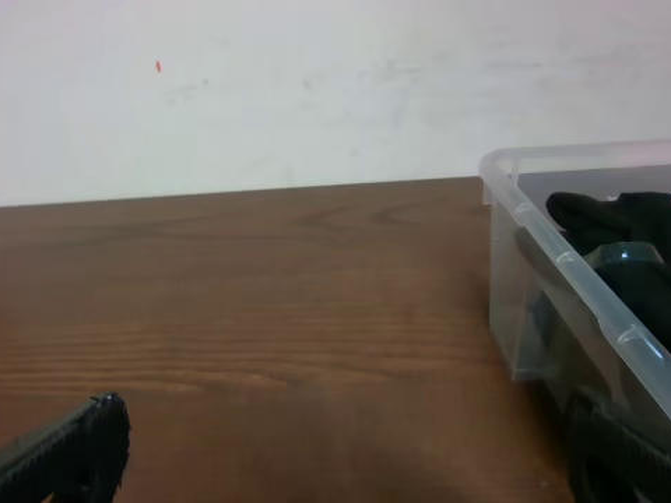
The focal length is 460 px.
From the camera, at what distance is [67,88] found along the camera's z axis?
55.3cm

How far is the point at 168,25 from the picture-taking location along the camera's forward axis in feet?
1.694

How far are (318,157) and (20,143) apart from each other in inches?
15.38

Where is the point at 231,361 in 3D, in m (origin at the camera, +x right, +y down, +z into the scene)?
(-0.079, 0.083, 0.344)

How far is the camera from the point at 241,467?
0.268m

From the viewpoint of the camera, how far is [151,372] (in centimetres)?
33.9

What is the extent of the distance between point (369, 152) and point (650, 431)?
539 millimetres

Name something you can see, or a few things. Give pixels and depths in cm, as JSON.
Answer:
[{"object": "pale wall", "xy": [302, 84], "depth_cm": 54.6}]

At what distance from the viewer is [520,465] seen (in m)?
0.259

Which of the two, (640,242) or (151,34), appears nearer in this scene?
(640,242)

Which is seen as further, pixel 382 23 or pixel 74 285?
pixel 382 23

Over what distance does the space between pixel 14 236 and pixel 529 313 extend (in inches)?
22.87

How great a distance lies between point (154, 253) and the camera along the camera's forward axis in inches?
19.40

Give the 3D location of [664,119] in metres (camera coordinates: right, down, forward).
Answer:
(0.409, -0.164, 0.560)

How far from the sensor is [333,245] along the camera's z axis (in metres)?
0.484

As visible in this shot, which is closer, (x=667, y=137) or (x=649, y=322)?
(x=649, y=322)

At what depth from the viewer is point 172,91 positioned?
55.3 centimetres

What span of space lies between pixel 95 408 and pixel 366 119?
20.71 inches
